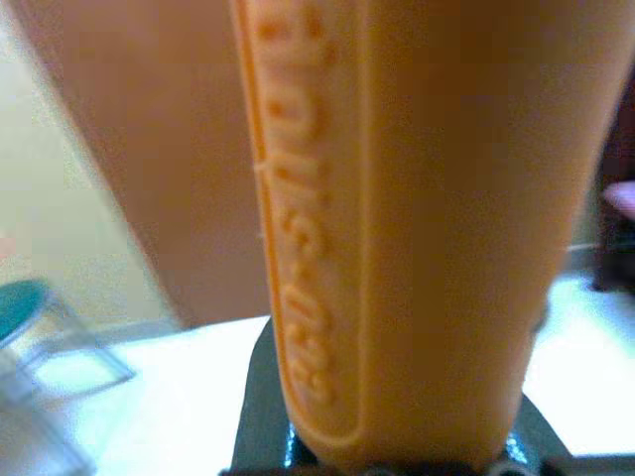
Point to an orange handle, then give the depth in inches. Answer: (396, 217), 2.0 inches
